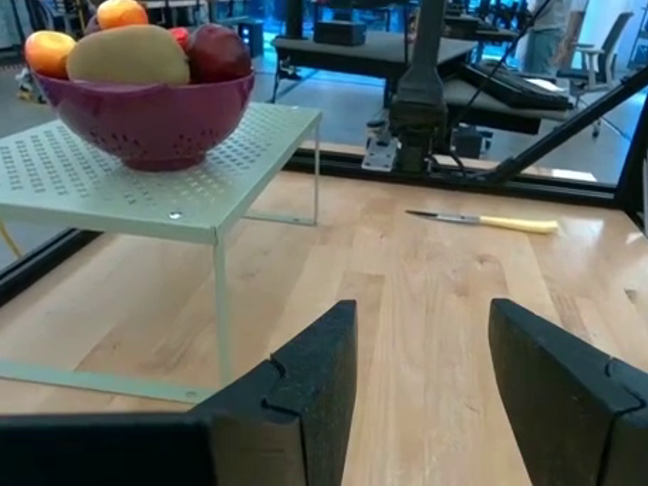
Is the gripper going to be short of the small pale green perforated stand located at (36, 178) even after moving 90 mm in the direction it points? yes
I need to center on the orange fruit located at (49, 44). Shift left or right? left
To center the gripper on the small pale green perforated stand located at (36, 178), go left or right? left
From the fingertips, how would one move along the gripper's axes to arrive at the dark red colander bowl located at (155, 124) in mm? left: 156 mm, up: 21 mm and forward: 208 mm
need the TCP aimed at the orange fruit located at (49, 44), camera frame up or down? up
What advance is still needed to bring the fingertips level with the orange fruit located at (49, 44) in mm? roughly 213 mm
